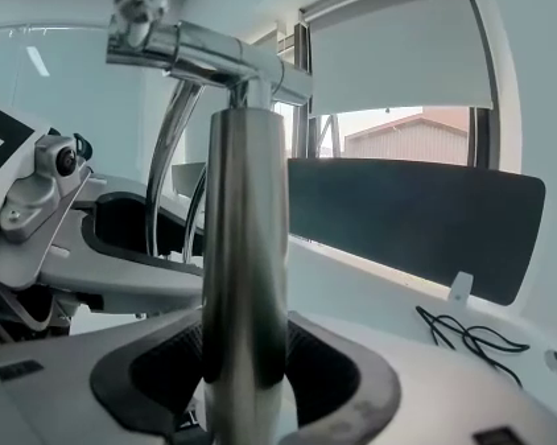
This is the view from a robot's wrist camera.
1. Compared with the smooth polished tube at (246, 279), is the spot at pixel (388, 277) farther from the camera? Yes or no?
yes
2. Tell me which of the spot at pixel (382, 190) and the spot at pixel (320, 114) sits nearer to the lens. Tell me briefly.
Should be the spot at pixel (382, 190).
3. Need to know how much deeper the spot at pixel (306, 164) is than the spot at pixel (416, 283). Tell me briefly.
It's 16 centimeters farther away.
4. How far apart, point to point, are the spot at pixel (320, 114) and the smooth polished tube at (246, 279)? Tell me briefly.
93 centimeters
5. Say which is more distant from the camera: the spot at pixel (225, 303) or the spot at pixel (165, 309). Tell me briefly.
The spot at pixel (165, 309), by depth.
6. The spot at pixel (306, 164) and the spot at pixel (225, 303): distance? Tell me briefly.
Roughly 55 centimeters in a straight line.
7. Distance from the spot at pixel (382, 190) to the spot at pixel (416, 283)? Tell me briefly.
About 22 centimeters apart.
